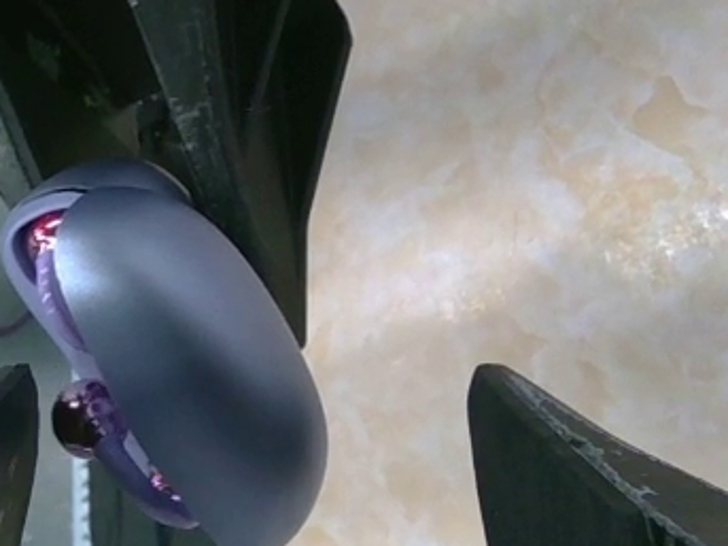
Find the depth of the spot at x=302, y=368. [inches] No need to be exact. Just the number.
5
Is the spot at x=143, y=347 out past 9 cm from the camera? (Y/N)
Y.
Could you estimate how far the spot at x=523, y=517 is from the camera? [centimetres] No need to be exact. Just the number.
12
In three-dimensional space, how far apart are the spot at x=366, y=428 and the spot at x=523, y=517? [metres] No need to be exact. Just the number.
0.34
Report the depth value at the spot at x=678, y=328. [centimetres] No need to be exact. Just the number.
39
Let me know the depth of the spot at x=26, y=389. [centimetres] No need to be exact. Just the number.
14
